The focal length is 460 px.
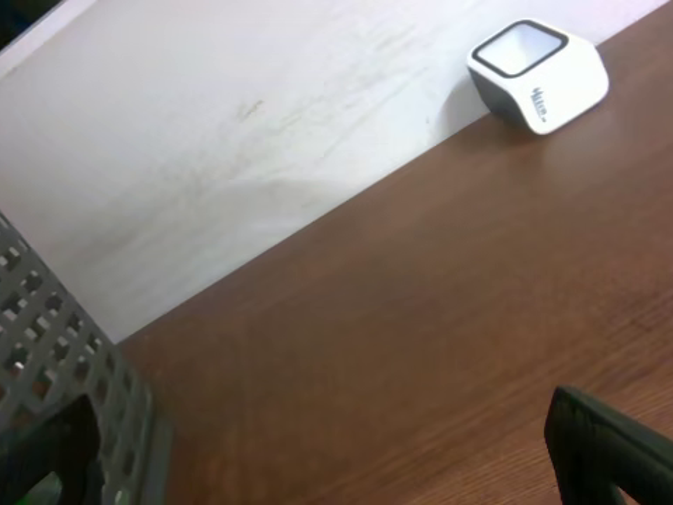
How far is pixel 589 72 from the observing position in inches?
17.98

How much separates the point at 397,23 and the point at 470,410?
0.46 m

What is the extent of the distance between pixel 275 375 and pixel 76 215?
1.305 feet

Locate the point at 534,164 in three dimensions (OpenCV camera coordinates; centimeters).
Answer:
(19.7, -8.7, 45.5)

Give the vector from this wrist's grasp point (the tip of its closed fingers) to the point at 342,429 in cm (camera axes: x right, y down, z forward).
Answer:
(0.8, 9.4, 23.1)

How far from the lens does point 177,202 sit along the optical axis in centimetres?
62.3

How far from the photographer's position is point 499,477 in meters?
0.24

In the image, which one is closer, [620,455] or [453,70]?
[620,455]

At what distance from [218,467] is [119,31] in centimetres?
49.0

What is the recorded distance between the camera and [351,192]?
2.103 ft

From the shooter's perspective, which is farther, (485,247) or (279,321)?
(279,321)

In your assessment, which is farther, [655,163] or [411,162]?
[411,162]

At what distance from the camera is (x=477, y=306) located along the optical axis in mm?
351

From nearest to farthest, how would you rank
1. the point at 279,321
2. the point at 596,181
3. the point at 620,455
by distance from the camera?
the point at 620,455 → the point at 596,181 → the point at 279,321

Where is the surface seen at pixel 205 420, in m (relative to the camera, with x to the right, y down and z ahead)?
(-0.123, 0.158, 0.423)

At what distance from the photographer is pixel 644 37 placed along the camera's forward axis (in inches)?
21.00

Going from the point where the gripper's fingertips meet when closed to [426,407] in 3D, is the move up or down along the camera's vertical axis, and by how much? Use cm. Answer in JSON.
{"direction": "down", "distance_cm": 6.9}

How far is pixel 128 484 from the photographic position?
1.117ft

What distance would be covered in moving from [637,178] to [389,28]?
33.4 cm

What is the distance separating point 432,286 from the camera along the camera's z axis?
0.40m

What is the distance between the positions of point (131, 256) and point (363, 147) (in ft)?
1.20

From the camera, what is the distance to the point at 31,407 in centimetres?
27.6

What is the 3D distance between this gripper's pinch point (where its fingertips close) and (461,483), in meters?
0.20

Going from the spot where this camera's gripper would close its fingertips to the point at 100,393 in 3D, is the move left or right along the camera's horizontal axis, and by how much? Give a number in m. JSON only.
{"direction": "left", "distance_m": 0.181}

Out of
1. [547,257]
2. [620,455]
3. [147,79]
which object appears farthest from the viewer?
[147,79]

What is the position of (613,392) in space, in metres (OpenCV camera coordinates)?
(0.148, 0.075, 0.246)

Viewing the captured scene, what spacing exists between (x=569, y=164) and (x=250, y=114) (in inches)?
14.72
